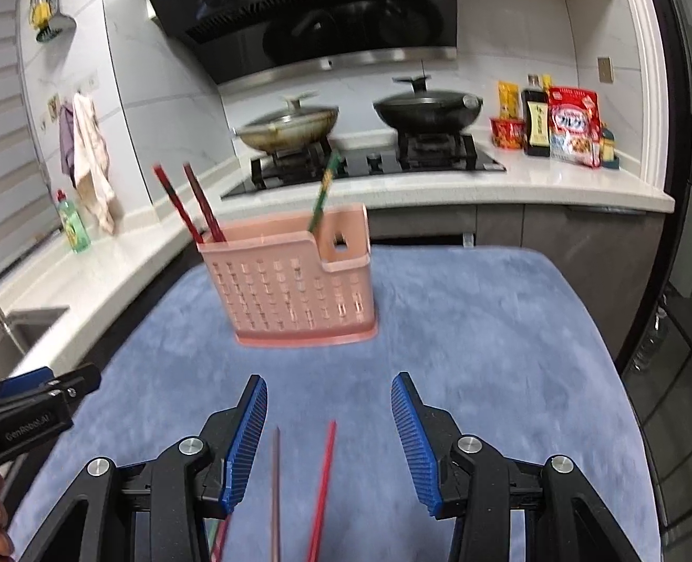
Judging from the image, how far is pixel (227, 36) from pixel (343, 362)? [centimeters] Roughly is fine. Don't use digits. One hundred eleven centimetres.
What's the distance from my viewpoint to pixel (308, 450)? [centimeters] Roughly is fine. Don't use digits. Twenty-seven centimetres.
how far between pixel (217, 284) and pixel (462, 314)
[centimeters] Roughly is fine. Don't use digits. Thirty centimetres.
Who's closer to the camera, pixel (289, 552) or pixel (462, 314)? Pixel (289, 552).
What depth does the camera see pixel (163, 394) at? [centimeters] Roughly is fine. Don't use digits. Thirty-four centimetres.
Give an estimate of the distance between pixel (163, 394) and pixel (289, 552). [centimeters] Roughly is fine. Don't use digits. Twenty-five centimetres.
